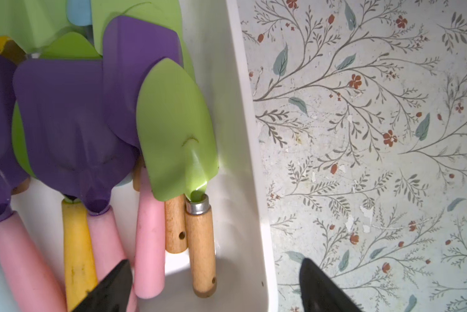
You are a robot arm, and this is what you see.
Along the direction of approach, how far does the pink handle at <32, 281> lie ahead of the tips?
3.0cm

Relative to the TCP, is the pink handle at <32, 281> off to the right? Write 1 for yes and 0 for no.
0

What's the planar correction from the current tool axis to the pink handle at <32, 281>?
left: 12.8cm, then down: 5.5cm

